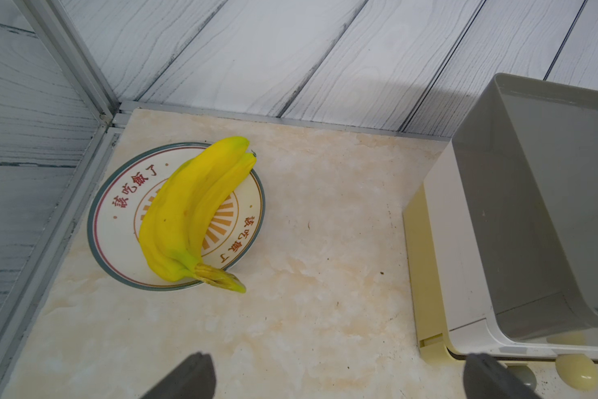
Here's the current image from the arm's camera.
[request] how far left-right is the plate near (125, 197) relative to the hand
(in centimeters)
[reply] left by 25.9
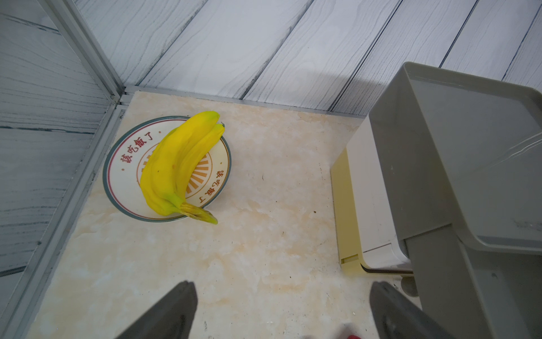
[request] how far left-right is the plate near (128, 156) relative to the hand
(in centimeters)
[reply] left by 25.8
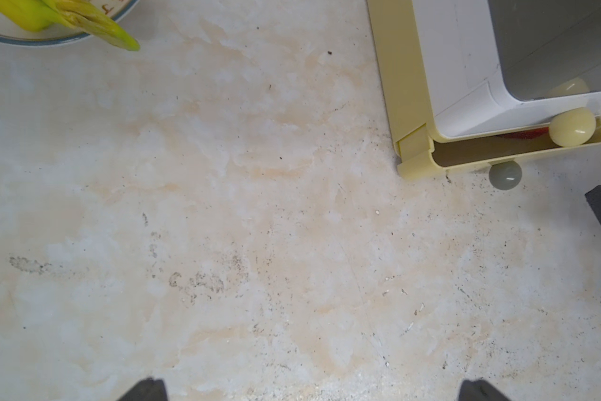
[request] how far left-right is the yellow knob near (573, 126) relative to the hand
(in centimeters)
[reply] right by 20.3
